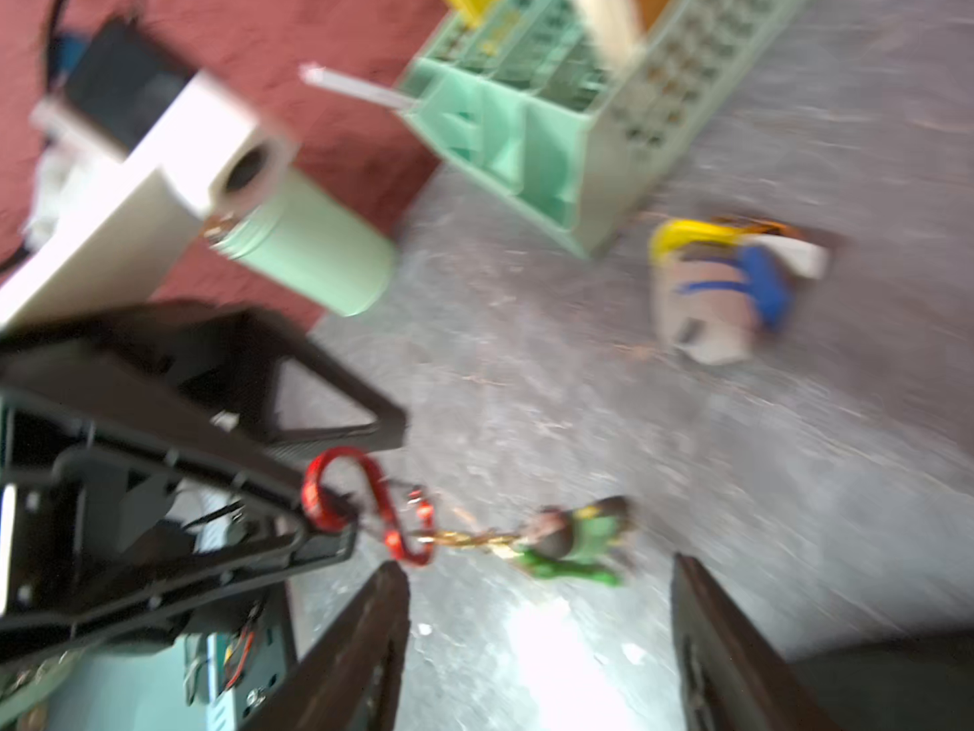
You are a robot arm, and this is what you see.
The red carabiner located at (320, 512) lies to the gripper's left.
